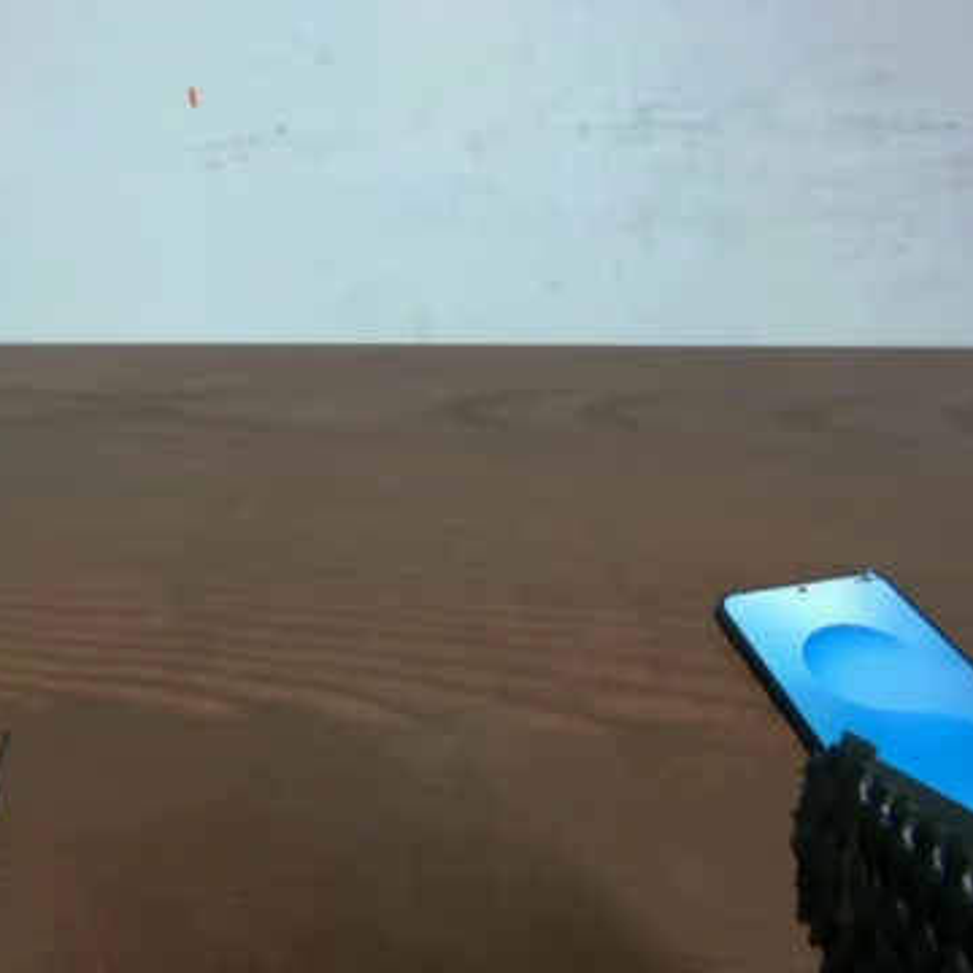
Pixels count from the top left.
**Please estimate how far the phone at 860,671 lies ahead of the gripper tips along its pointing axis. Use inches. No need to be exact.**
Approximately 7 inches.

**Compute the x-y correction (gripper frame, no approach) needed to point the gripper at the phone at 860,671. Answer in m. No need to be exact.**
0.17 meters to the right, 0.13 meters down.

